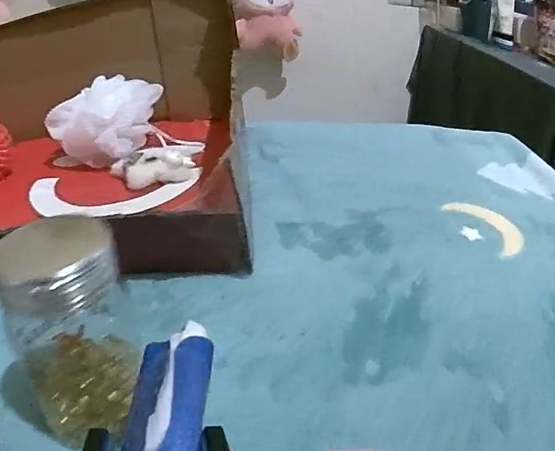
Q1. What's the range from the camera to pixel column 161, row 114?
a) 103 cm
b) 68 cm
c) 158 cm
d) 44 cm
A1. d

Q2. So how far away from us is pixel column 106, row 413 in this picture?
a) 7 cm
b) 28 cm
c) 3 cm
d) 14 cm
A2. d

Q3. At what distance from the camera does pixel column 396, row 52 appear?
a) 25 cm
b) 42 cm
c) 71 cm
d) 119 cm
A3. d

